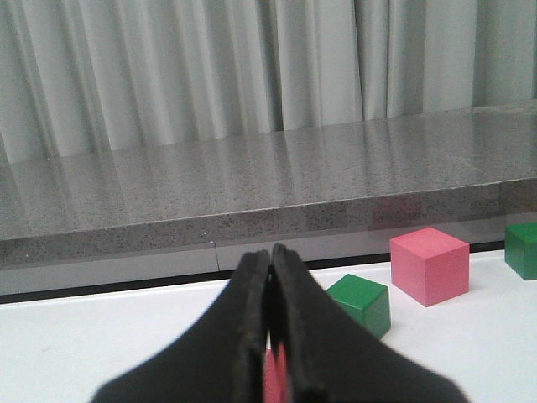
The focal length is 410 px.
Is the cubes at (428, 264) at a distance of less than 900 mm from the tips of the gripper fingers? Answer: yes
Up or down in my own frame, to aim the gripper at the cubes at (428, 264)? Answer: down
